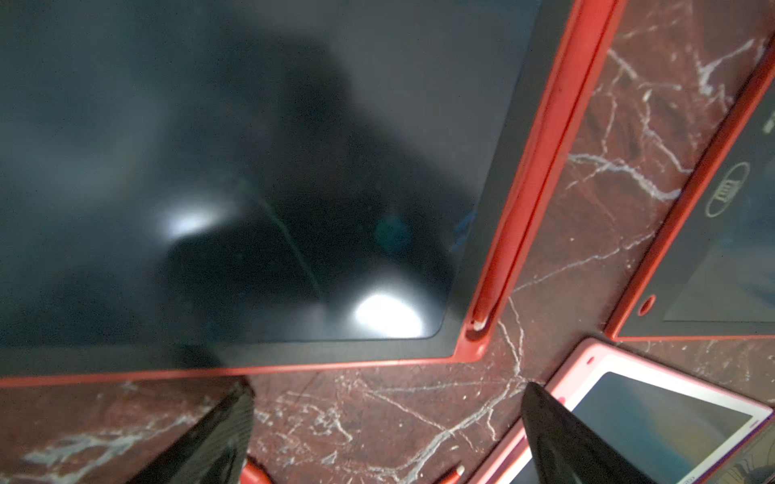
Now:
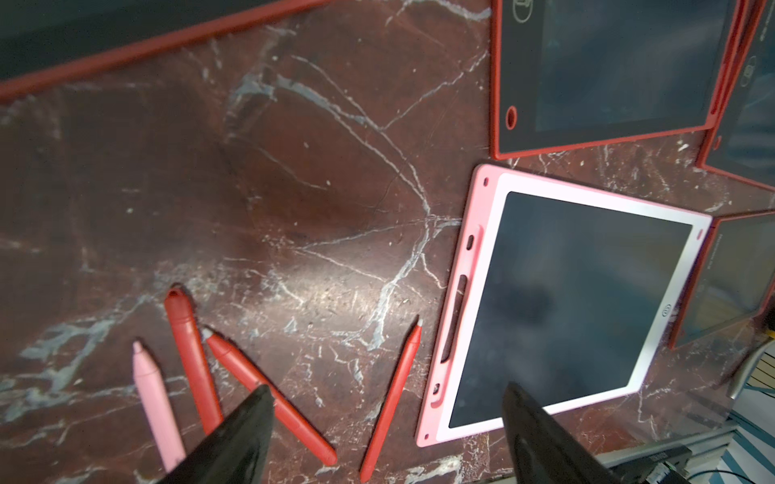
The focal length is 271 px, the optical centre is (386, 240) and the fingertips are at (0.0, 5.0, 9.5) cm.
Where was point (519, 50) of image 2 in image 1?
[690, 241]
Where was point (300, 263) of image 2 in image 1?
[365, 404]
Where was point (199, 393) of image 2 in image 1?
out of view
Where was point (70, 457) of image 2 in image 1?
out of view
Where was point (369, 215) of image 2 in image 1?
[456, 369]
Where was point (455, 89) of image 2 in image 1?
[602, 264]
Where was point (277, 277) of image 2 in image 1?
[336, 415]
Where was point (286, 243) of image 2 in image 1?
[359, 386]
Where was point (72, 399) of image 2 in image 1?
out of view
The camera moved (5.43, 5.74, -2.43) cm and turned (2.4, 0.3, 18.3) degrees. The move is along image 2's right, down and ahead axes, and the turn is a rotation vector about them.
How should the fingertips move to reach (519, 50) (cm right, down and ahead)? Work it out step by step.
In image 1: (690, 241)
Lens distortion: small
Without the rotation = (690, 241) rotated by (-2.4, -0.3, -18.3) degrees = (672, 158)
Shift in x = 672 - 519 = 153 px
Pixels from centre = 672 - 386 = 286 px
Depth = (focal length * move right - pixels from centre * move ahead) / shift = (271 * 5.43 - 286 * (-2.43)) / 153 = (1471.53 - (-694.98)) / 153 = 2166.51 / 153 = 14.2 cm
Right of the camera ~ 6.9 cm
Down from the camera ~ -9.4 cm
Offset = (right, down, depth) - fingertips = (6.9, -9.4, 14.2) - (0.0, 5.0, 9.5) = (6.9, -14.4, 4.7) cm
Would the fingertips close on that exact spot? no
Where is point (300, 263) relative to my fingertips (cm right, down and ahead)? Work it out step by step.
In image 1: (365, 404)
Lens distortion: small
Without the rotation = (365, 404) rotated by (-2.4, -0.3, -18.3) degrees = (419, 418)
Shift in y = 418 - 263 = 155 px
Pixels from centre = 418 - 240 = 178 px
Depth = (focal length * move down - pixels from centre * move ahead) / shift = (271 * 5.74 - 178 * (-2.43)) / 155 = (1555.54 - (-432.54)) / 155 = 1988.08 / 155 = 12.8 cm
Right of the camera = (x - centre x) * depth / focal length = (300 - 386) * 12.8 / 271 = -4.1 cm
Down from the camera = (y - centre y) * depth / focal length = (263 - 240) * 12.8 / 271 = 1.1 cm
Offset = (right, down, depth) - fingertips = (-4.1, 1.1, 12.8) - (0.0, 5.0, 9.5) = (-4.1, -3.9, 3.3) cm
Would the fingertips close on that exact spot? no
